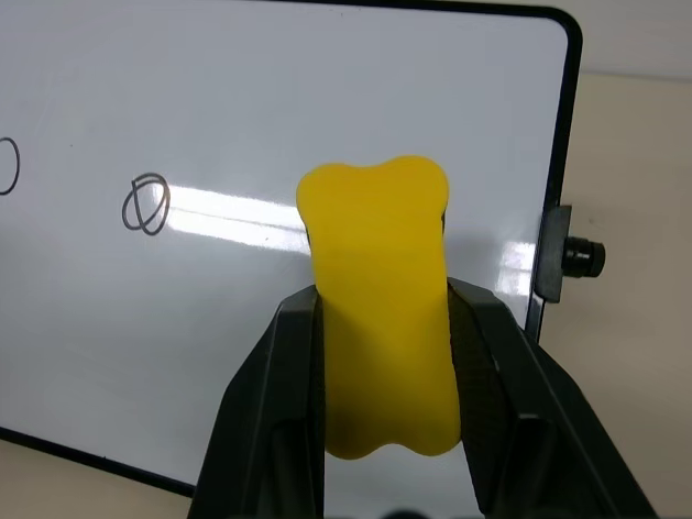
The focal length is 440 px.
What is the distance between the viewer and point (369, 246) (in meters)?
0.092

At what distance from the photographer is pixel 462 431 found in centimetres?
8.6

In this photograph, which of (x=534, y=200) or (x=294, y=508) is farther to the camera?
(x=534, y=200)

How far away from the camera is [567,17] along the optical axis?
0.450 ft

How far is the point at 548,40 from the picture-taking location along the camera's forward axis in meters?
0.138

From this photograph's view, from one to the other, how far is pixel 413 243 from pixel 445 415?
36 millimetres

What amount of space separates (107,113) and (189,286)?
0.258 ft

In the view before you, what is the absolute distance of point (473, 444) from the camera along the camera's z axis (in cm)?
7.8

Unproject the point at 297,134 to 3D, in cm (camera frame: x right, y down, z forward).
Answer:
(-1.7, -4.4, 15.2)

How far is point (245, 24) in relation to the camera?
6.39 inches

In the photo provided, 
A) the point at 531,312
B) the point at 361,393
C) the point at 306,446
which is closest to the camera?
the point at 306,446

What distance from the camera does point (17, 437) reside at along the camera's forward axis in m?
0.153

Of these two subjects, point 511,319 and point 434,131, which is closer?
point 511,319

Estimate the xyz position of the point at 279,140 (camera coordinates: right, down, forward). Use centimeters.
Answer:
(-2.3, -4.2, 15.2)

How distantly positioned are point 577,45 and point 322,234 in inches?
4.29

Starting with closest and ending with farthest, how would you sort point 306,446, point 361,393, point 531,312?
point 306,446, point 361,393, point 531,312

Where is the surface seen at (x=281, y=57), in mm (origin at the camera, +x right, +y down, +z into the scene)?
(-24, -74, 158)

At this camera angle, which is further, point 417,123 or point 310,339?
point 417,123

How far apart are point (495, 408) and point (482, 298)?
0.076 ft

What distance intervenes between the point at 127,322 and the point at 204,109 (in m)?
0.082

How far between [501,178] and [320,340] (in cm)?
8.8

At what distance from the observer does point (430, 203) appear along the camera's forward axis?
0.096m

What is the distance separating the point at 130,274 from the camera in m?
0.153
